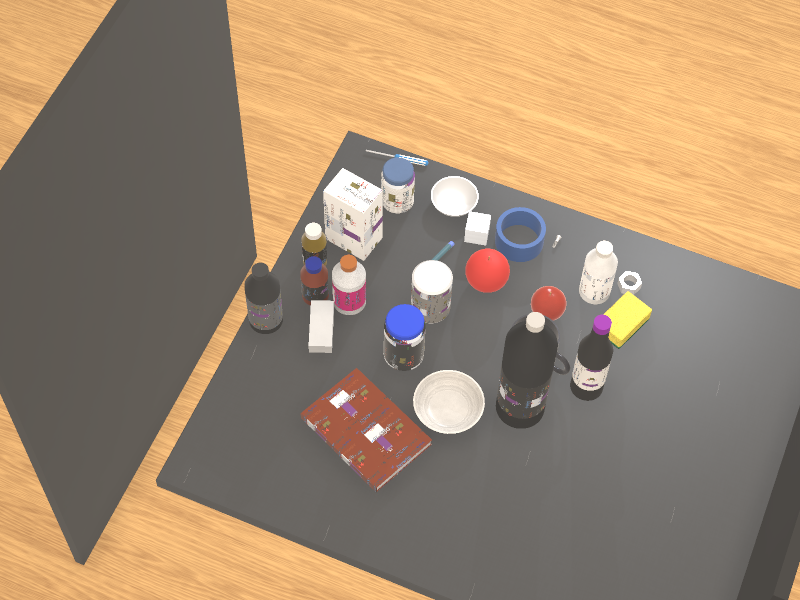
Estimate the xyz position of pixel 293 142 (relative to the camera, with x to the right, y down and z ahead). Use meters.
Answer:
(-0.266, -0.393, 3.872)

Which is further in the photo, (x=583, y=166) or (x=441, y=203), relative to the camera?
(x=583, y=166)

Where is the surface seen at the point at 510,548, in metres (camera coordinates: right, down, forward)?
(0.188, 0.424, 2.643)

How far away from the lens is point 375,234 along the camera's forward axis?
291.5 cm

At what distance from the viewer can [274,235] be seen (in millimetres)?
3729

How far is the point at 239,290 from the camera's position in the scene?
143.66 inches

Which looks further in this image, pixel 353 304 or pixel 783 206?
pixel 783 206

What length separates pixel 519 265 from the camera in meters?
2.935

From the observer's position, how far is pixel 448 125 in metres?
3.906

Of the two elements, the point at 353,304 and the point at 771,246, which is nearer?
the point at 353,304

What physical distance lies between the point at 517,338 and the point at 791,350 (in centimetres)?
60.6

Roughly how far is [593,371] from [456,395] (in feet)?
0.842

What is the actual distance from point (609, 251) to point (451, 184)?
38.9cm

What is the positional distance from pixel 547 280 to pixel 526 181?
3.080ft

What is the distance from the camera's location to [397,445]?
2718 mm

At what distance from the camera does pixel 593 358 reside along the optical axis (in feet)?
8.740

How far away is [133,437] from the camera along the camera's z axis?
3.307m
